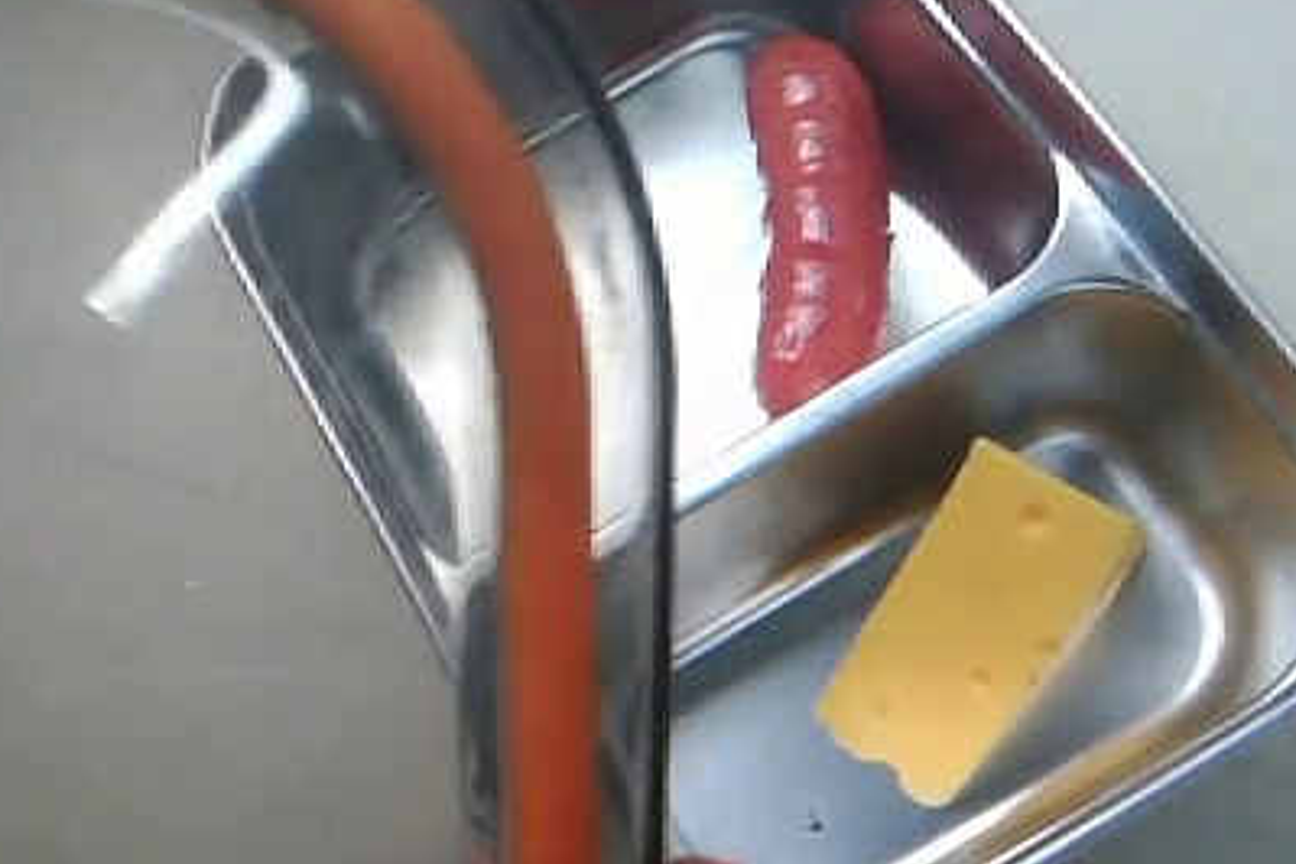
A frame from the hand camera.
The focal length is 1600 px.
If I exchange the positions of the red sausage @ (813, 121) and the yellow cheese, which way does the red sausage travel in this photo, right or left?
Answer: right
If you rotated the image a half turn, which side of the yellow cheese would the red sausage be on, left or right?
Answer: right
Sliding a ruler held flat across the picture from its bottom edge upward, which of the red sausage or the yellow cheese does the ruler reach first?
Answer: the yellow cheese
